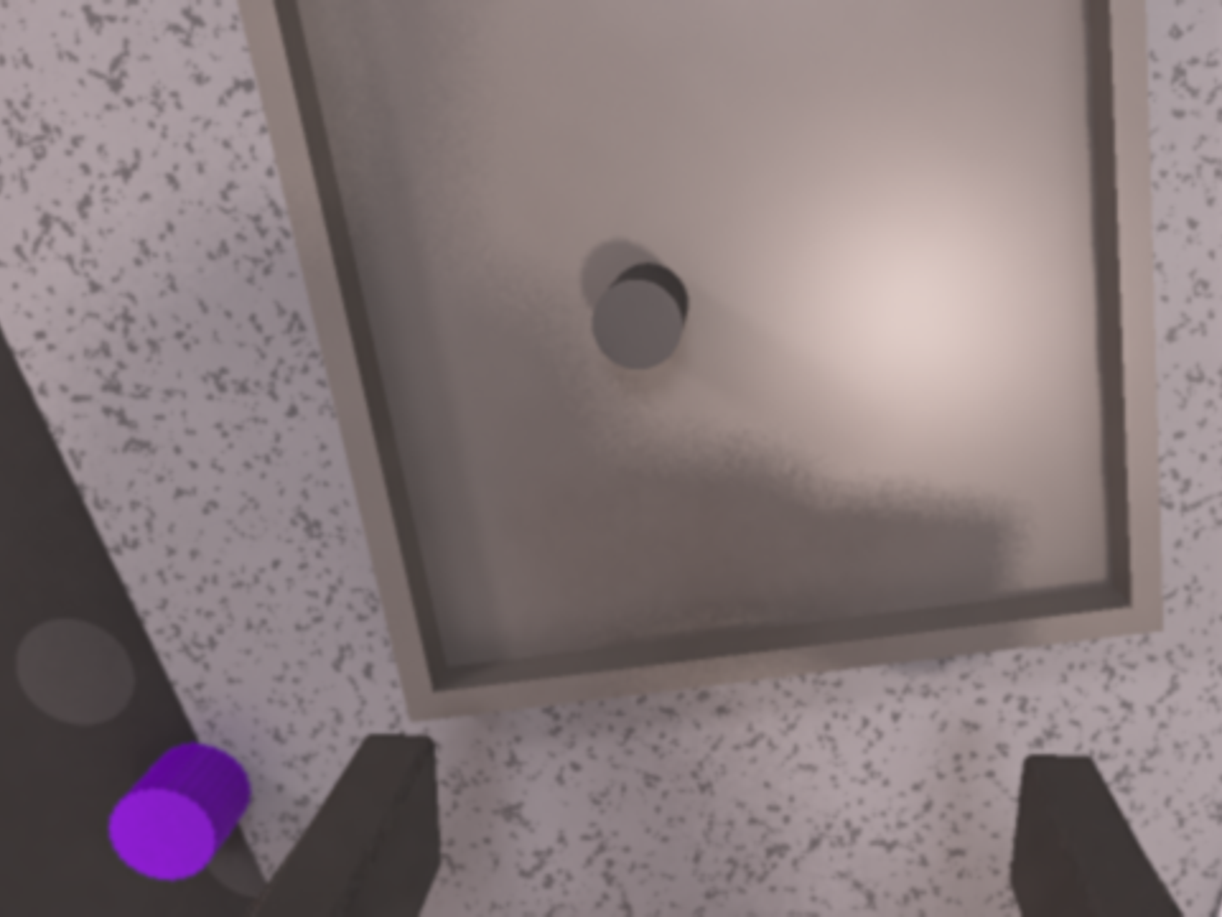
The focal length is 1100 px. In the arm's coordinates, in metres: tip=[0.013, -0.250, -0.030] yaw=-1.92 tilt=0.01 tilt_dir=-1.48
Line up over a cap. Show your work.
Cap: pixel (640, 317)
Where the gripper would land: (728, 672)
Error right in the image ~ -0.017 m
Error up in the image ~ 0.070 m
Image right, in the arm's axes = (cos(yaw), sin(yaw)) = (cos(-1.92), sin(-1.92)) = (-0.342, -0.940)
Image up, in the arm's axes = (-sin(yaw), cos(yaw)) = (0.940, -0.342)
Move = error right * image right + error up * image up = -0.017 * (-0.342, -0.940) + 0.070 * (0.940, -0.342) = (0.072, -0.008) m
Goal = tip + move = (0.013, -0.250) + (0.072, -0.008) = (0.085, -0.258) m
Length of the move = sqrt(0.072**2 + (-0.008)**2) = 0.072 m
Lined up already (within 0.02 m)? 0.072 >= 0.02, so no
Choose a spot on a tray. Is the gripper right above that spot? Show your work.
Tray: pixel (821, 370)
Where the gripper would land: (728, 672)
Error right in the image ~ 0.015 m
Error up in the image ~ 0.058 m
Image right, in the arm's axes = (cos(yaw), sin(yaw)) = (cos(-1.92), sin(-1.92)) = (-0.342, -0.940)
Image up, in the arm's axes = (-sin(yaw), cos(yaw)) = (0.940, -0.342)
Move = error right * image right + error up * image up = 0.015 * (-0.342, -0.940) + 0.058 * (0.940, -0.342) = (0.049, -0.034) m
Goal = tip + move = (0.013, -0.250) + (0.049, -0.034) = (0.062, -0.284) m
Length of the move = sqrt(0.049**2 + (-0.034)**2) = 0.060 m
Lined up (within 0.02 m)? 0.060 >= 0.02, so no
